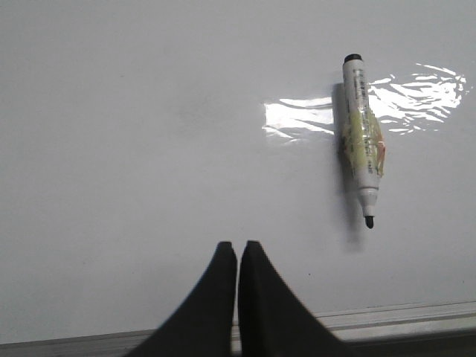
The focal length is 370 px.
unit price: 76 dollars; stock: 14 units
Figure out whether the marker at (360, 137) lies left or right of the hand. right
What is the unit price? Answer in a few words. 76 dollars
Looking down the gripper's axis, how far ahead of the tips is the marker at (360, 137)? roughly 14.4 centimetres
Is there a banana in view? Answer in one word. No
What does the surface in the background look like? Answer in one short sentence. It is a plain, pale, smooth surface with a shiny reflection.
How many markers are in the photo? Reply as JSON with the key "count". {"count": 1}
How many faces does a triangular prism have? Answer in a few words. Five faces
